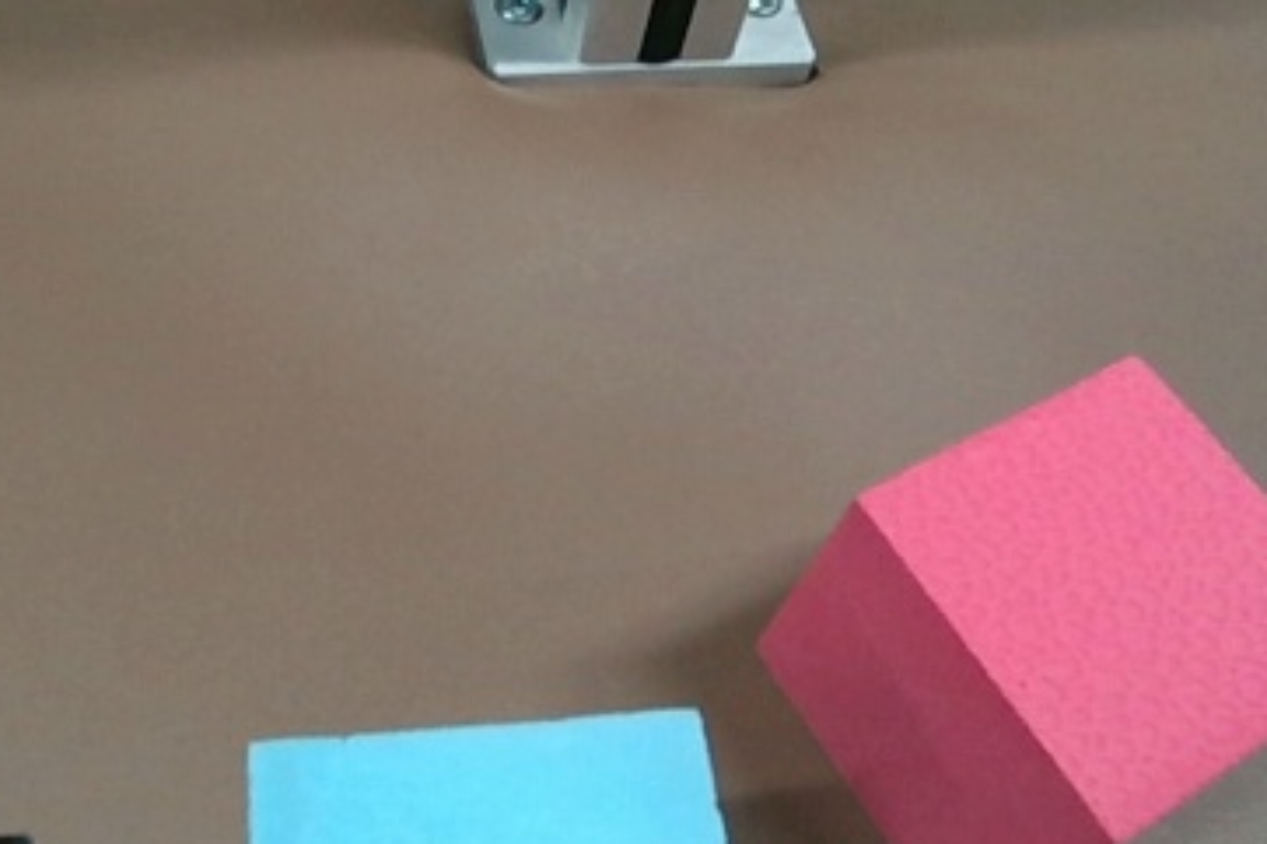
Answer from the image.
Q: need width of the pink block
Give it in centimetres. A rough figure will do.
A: 8cm
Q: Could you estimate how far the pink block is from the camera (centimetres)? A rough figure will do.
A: 20cm
